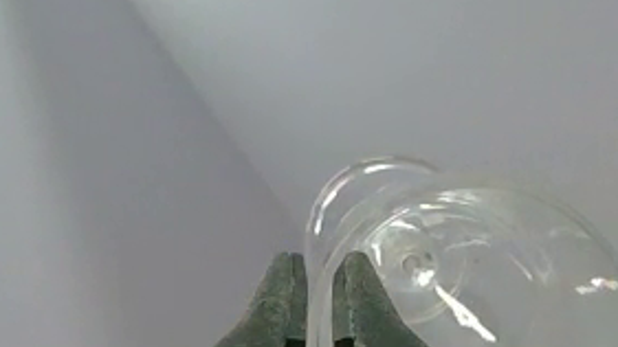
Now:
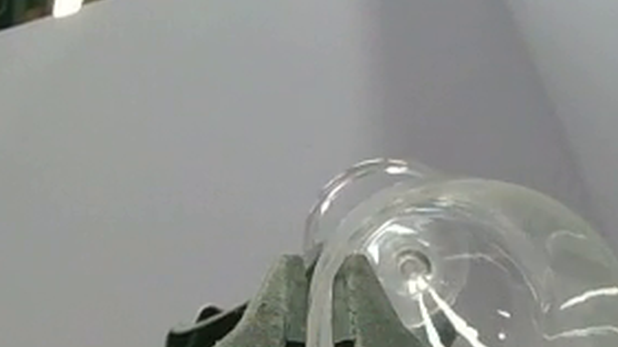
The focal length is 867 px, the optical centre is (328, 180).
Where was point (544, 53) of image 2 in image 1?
[199, 72]
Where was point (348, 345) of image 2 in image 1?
on the gripper
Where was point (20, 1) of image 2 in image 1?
out of view
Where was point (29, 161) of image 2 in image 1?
out of view
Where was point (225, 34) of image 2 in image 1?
out of view
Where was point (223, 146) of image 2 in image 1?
out of view
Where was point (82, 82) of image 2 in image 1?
out of view
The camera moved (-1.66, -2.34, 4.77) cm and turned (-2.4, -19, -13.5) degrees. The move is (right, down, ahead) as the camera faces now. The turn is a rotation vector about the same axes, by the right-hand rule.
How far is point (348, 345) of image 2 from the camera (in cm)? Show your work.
In image 1: it moves with the camera, so can't triangulate
Estimated depth ≈ 10.1 cm
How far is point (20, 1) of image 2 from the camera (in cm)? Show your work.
In image 1: out of view, so can't triangulate
Estimated depth ≈ 352.3 cm
